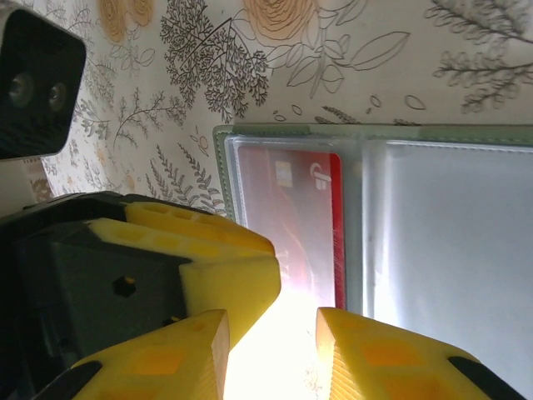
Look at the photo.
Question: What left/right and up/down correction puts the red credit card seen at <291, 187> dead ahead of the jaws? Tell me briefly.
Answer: Approximately 0.9 centimeters to the right and 1.8 centimeters up.

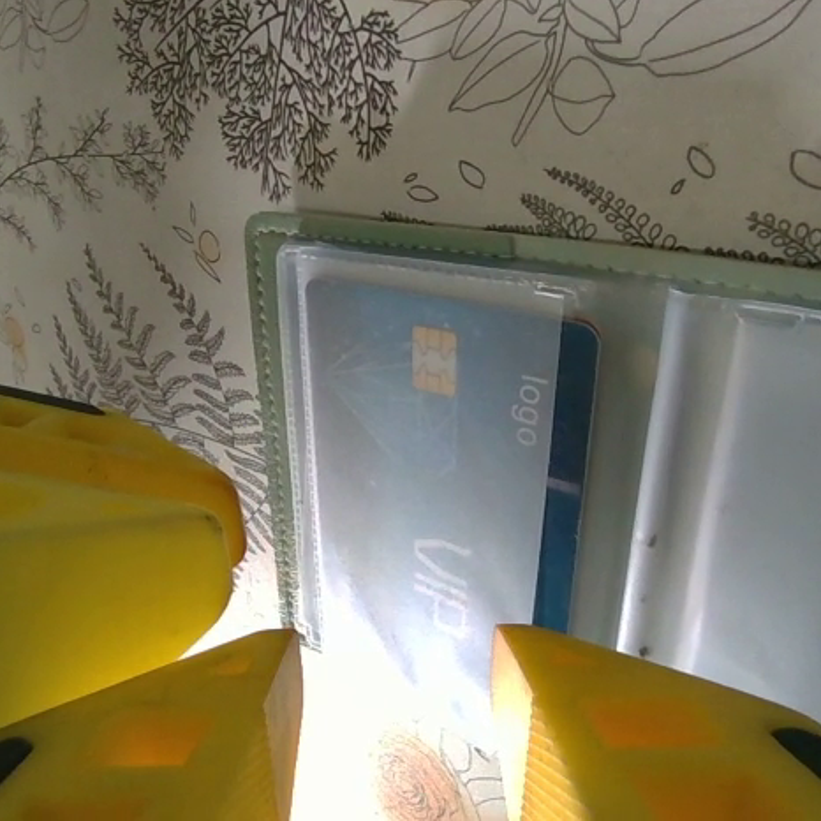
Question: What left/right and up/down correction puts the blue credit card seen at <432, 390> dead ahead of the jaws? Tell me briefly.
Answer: Approximately 0.6 centimeters to the right and 2.4 centimeters up.

